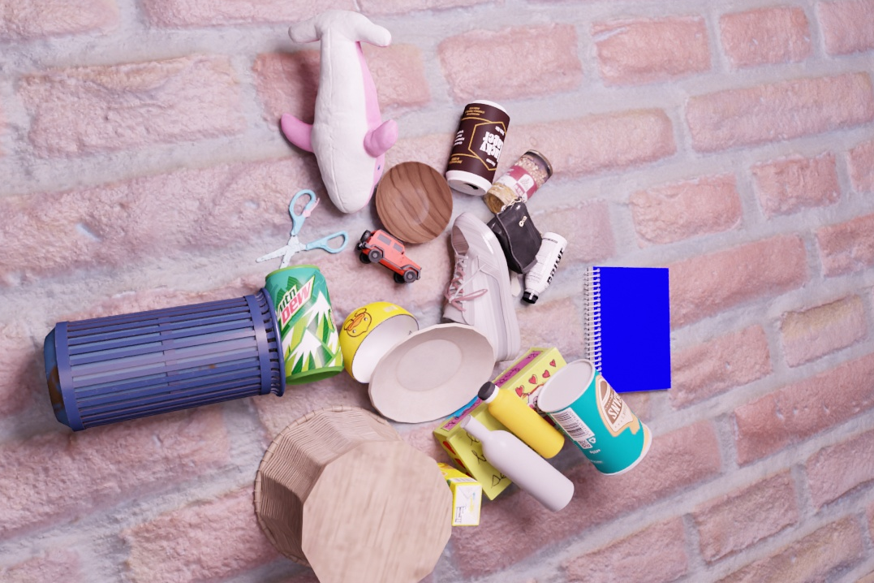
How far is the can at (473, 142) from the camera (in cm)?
111.7
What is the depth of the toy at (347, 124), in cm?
101.6
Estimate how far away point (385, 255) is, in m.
1.041
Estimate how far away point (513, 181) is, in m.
1.126
